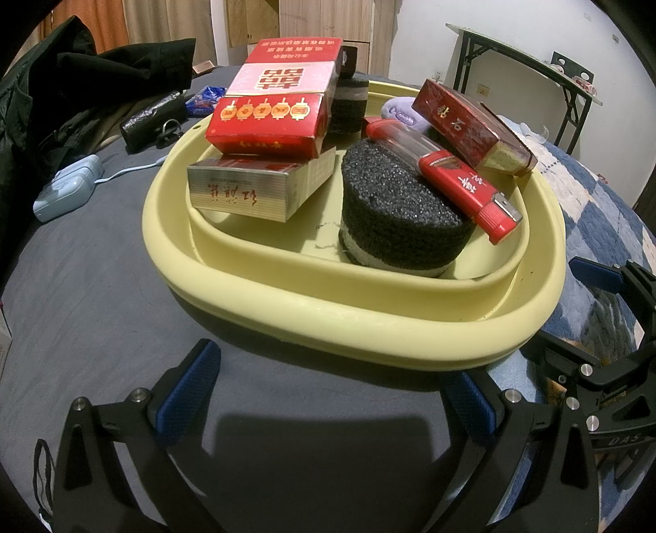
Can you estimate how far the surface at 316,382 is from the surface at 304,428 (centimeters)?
2.1 centimeters
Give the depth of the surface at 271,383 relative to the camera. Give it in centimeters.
9.7 centimeters
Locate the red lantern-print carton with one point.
270,119
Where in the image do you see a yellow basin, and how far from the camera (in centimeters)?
369,328, 6.8 centimeters
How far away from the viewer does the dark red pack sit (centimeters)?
8.3 centimeters
